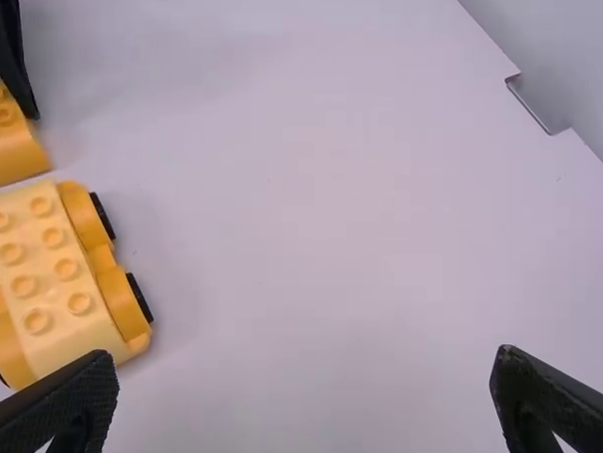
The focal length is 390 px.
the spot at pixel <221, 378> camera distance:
0.194 meters
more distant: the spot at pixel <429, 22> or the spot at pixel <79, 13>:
the spot at pixel <429, 22>
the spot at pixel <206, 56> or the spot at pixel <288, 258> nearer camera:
the spot at pixel <288, 258>
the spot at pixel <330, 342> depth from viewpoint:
0.213 meters
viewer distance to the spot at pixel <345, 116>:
0.285 meters
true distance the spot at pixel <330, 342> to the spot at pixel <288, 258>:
0.053 meters
